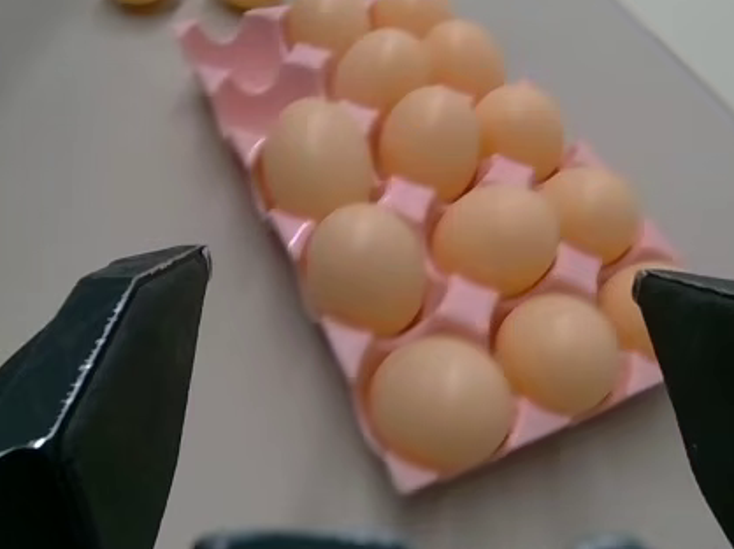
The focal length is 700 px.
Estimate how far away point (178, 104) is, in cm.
31.6
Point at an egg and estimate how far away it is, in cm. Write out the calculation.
Location: (439, 399)
Endpoints: (391, 354), (491, 455)
Span in the image = sqrt((491 - 391)^2 + (455 - 354)^2) = 142 px
Real span: about 4.0 cm
Distance = focal length * real span / span in the image = 700 * 4.0 / 142 = 19.7 cm
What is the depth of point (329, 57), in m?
0.302
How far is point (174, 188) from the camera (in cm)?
28.1
